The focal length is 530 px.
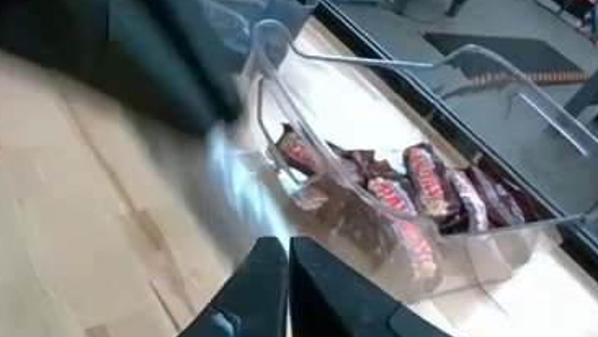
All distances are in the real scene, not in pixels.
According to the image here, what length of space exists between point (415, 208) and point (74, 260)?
22.0 centimetres

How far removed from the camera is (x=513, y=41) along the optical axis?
12.303ft

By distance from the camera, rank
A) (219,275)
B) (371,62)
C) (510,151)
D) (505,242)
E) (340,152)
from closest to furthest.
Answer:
1. (219,275)
2. (505,242)
3. (340,152)
4. (510,151)
5. (371,62)

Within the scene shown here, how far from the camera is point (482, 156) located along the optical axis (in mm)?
531

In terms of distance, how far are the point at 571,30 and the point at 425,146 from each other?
4734mm

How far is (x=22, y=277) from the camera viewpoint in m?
0.259

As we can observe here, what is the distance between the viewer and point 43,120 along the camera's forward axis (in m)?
0.346

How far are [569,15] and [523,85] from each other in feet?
14.976

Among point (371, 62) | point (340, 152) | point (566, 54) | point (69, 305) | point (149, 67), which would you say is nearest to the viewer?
point (149, 67)

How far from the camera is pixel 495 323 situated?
38.4cm

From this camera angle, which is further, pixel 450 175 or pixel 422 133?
pixel 422 133

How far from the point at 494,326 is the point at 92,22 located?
1.143 feet

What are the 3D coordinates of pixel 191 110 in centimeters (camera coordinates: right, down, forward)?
(-2.7, -1.4, 13.0)

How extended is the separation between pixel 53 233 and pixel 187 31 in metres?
0.201

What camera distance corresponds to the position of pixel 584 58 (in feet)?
13.493

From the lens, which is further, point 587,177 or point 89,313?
point 587,177

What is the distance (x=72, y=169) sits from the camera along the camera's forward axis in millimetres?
326

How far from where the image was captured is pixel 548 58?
3795 millimetres

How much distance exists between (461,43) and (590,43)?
68.06 inches

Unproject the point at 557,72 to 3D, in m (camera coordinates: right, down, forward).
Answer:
(1.670, -0.621, 3.631)

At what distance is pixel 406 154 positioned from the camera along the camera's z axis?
1.487 feet

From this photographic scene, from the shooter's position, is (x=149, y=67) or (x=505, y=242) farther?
(x=505, y=242)

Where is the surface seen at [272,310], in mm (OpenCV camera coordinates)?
(-4, 19, 73)
